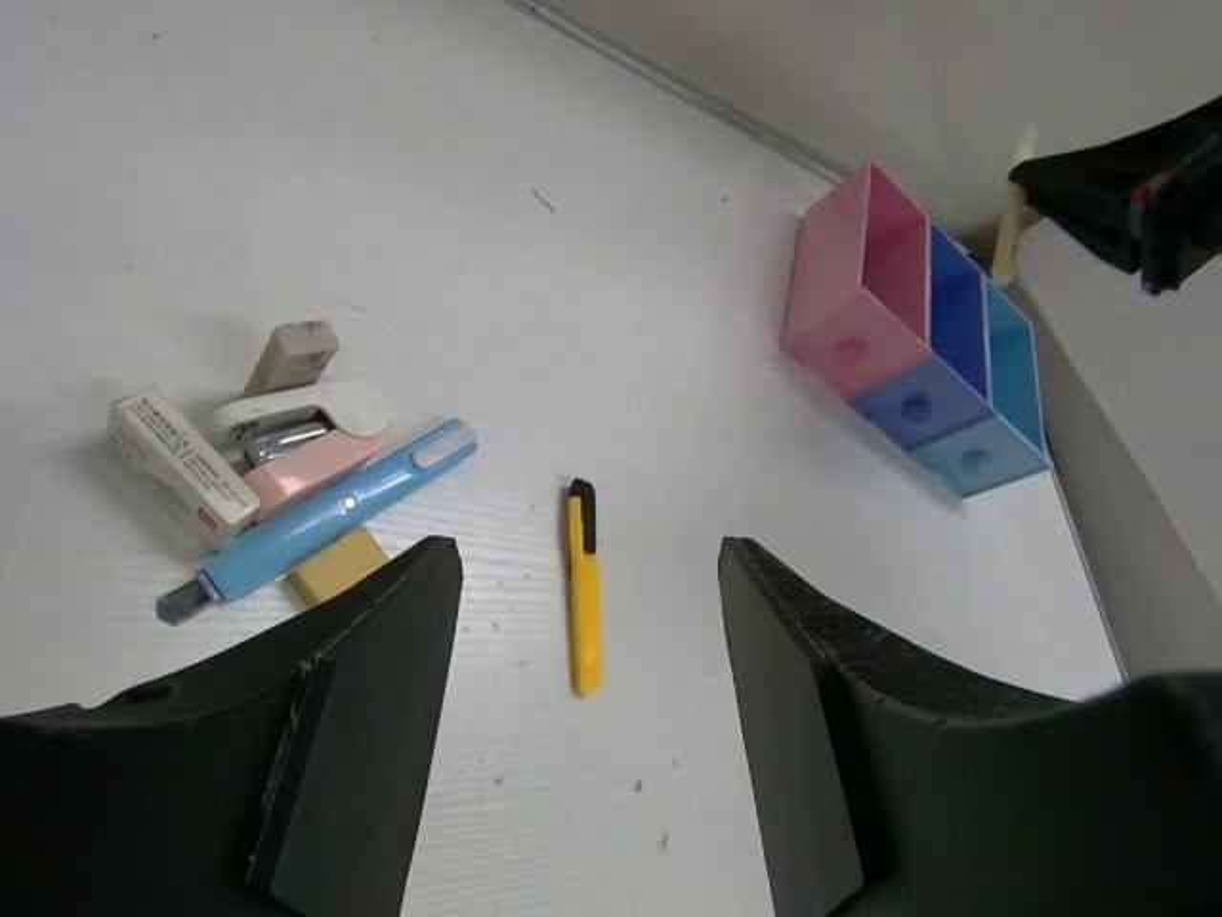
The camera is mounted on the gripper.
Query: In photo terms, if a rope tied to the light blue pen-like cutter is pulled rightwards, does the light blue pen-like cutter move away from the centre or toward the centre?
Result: toward the centre
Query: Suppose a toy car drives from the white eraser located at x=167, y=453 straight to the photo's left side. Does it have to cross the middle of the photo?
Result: no
